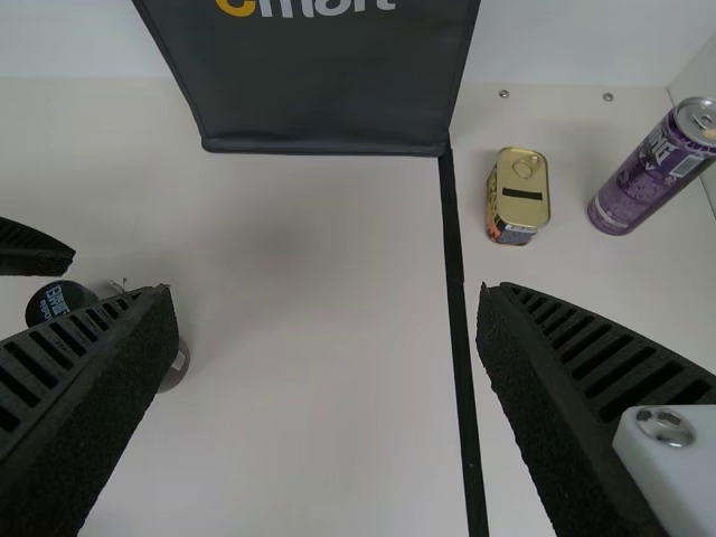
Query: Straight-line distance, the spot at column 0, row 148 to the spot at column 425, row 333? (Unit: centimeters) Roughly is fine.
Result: Looks like 56 centimeters.
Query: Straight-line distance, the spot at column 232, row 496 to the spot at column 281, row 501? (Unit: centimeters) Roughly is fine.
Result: Looks like 4 centimeters.
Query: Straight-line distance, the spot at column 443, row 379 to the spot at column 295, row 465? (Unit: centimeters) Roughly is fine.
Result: Looks like 16 centimeters.
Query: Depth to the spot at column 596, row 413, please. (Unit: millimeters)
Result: 71 millimeters or so.
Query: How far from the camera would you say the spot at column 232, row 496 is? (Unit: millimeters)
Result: Roughly 381 millimeters.
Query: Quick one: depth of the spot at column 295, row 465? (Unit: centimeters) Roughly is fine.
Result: It's roughly 39 centimeters from the lens.
